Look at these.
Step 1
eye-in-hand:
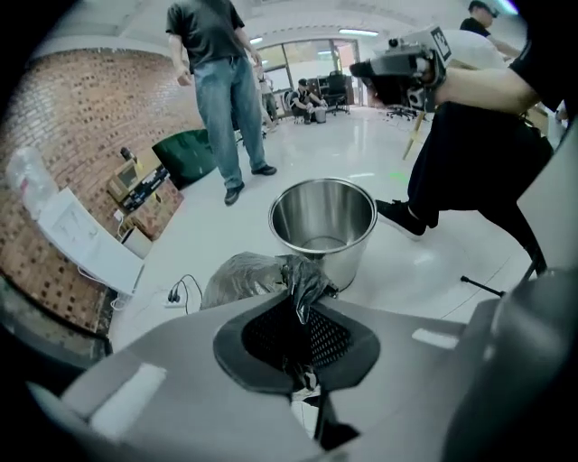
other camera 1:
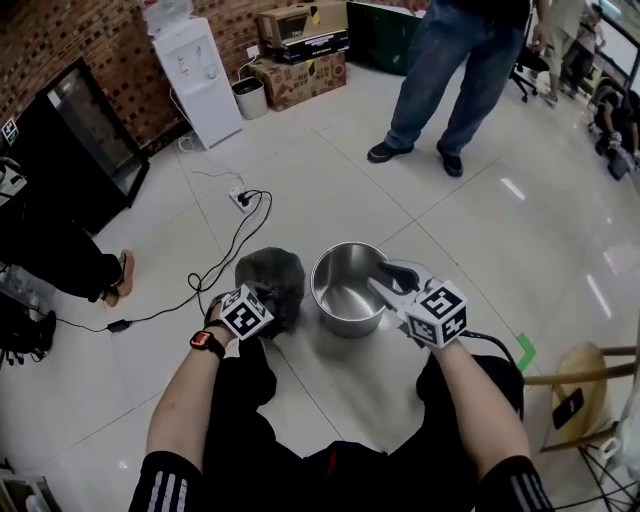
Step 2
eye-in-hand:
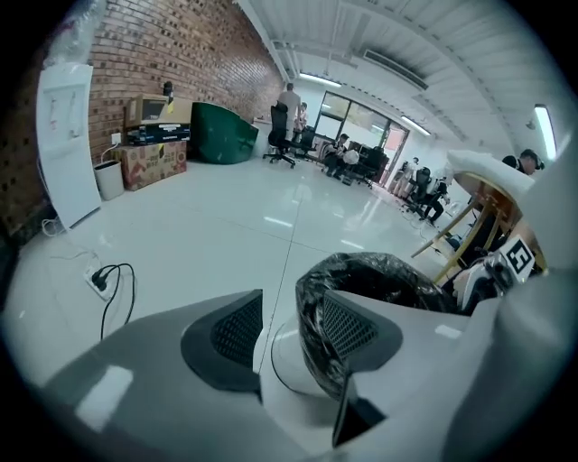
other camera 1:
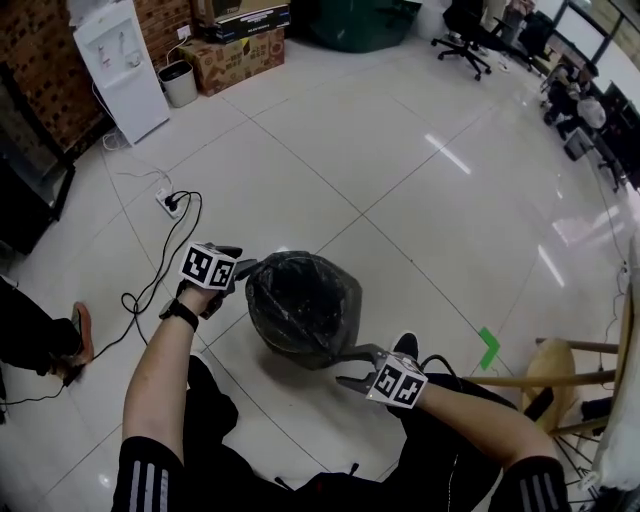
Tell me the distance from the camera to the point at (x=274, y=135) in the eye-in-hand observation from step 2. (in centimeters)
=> About 214.9 centimetres
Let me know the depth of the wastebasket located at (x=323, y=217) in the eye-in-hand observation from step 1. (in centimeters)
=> About 43.0 centimetres
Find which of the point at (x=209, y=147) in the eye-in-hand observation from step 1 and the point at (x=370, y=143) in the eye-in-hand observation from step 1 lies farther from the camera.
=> The point at (x=209, y=147) in the eye-in-hand observation from step 1
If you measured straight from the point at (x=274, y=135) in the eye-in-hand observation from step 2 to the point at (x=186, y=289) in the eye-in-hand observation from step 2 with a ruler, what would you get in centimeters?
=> About 255.0 centimetres
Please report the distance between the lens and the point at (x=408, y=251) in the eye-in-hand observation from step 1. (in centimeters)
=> About 46.2 centimetres
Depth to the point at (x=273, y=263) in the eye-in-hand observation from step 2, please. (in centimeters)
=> About 57.1 centimetres
